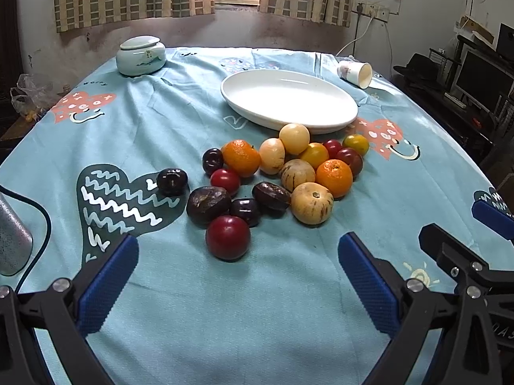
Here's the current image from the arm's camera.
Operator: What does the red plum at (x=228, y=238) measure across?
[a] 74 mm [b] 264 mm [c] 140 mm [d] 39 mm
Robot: d
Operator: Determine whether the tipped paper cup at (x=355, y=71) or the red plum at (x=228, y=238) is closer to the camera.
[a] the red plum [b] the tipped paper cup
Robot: a
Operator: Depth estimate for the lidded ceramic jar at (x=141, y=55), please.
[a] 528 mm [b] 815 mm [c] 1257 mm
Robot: a
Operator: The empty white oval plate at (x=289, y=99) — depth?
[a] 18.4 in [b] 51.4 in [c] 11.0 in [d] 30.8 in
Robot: a
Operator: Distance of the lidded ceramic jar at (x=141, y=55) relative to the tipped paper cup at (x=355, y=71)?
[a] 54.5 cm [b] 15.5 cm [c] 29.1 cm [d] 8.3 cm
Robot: a
